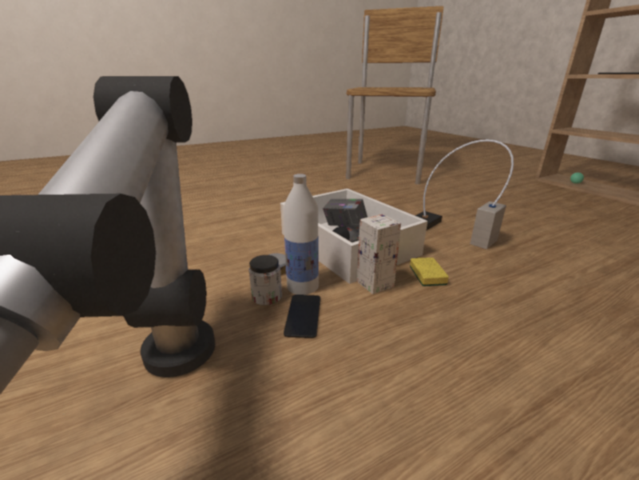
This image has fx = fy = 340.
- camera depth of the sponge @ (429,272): 0.94 meters
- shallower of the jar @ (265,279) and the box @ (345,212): the jar
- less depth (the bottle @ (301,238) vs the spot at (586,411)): the spot at (586,411)
